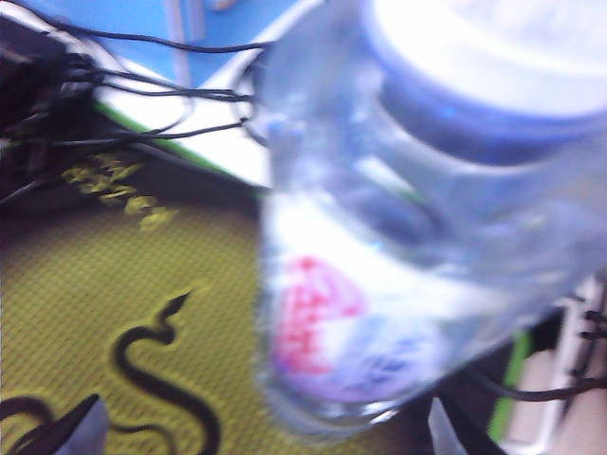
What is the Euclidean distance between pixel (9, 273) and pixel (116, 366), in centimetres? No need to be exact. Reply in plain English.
Taking depth into account, pixel (9, 273) and pixel (116, 366) are 7 centimetres apart.
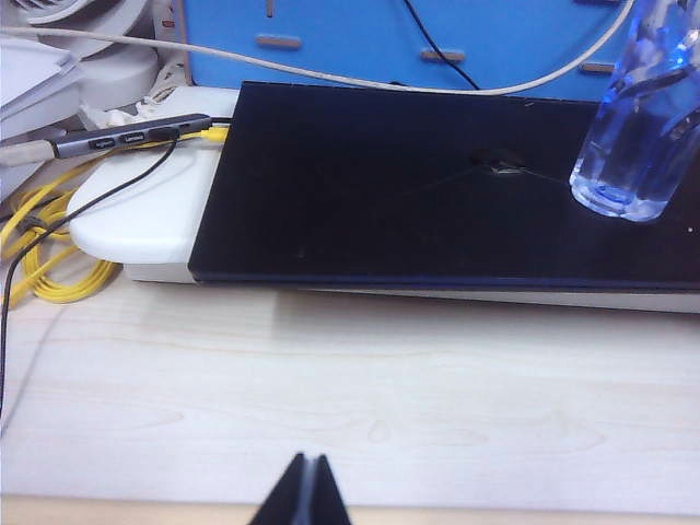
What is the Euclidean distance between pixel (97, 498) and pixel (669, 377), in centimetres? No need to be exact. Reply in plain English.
Taking depth into account, pixel (97, 498) and pixel (669, 377) are 32 centimetres apart.
